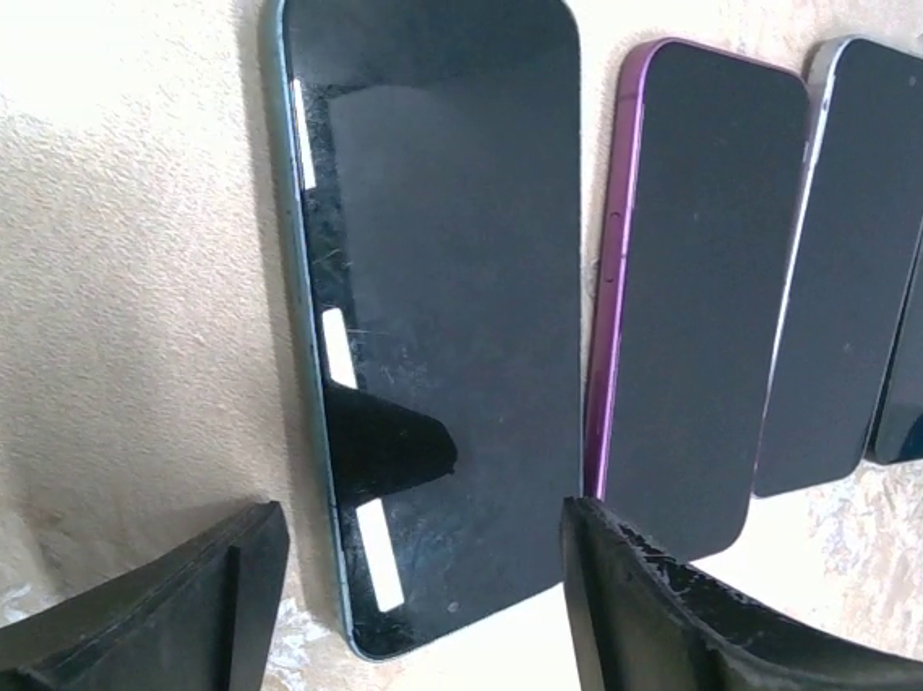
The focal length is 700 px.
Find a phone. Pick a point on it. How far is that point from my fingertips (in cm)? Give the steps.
Where the fingertips would meet: pixel (424, 514), depth ≈ 14.8 cm
Phone: pixel (883, 90), depth ≈ 21.1 cm
Ahead = object depth − fingertip depth = 21.1 − 14.8 = 6.3 cm
Right of the fingertips ≈ 13.7 cm
Down from the fingertips ≈ -11.9 cm
Total distance = √(ahead² + right² + down²) = √(6.3² + 13.7² + (-11.9)²) = 19.2 cm
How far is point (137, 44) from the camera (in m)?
0.117
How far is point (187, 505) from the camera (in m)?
0.141
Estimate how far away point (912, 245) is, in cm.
24.5
